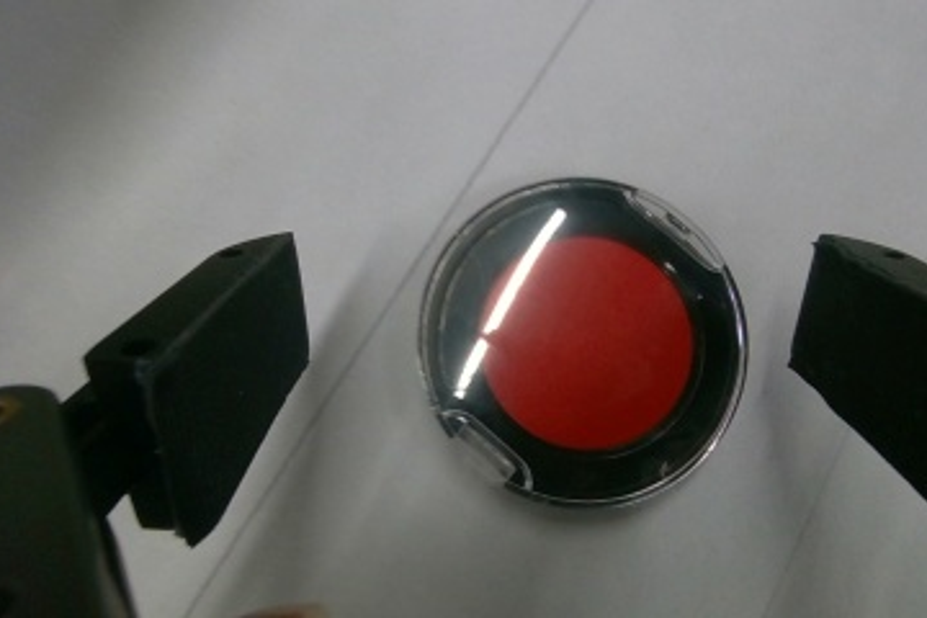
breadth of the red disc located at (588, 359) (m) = 0.039
